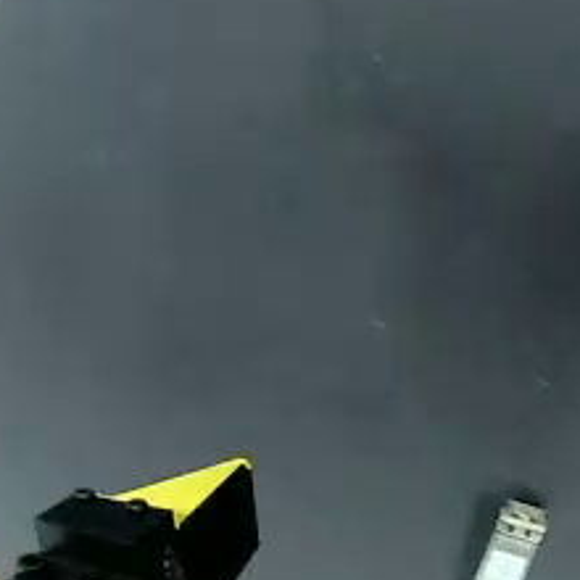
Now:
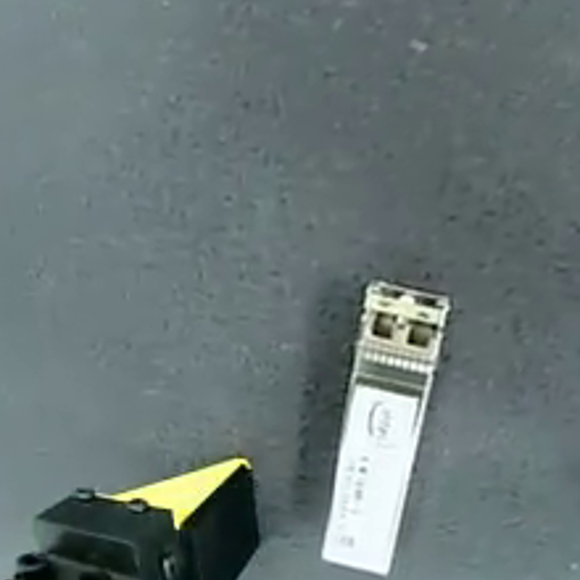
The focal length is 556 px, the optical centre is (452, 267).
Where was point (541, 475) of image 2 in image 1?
out of view
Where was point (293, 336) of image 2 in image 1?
[464, 518]
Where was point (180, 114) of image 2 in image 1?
[398, 398]
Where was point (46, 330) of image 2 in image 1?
[304, 494]
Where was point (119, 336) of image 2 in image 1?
[359, 505]
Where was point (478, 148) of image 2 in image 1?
[570, 440]
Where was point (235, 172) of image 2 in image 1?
[435, 437]
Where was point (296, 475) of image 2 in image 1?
[458, 578]
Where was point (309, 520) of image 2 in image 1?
out of view
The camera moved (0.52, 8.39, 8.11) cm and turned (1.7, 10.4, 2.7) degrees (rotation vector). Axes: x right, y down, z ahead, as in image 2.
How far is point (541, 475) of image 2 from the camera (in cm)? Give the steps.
In image 1: out of view, so can't triangulate
Estimated depth ≈ 10.1 cm
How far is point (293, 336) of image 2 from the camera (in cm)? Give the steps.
In image 1: (464, 518)
Lens distortion: too large to triangulate
Estimated depth ≈ 10.1 cm
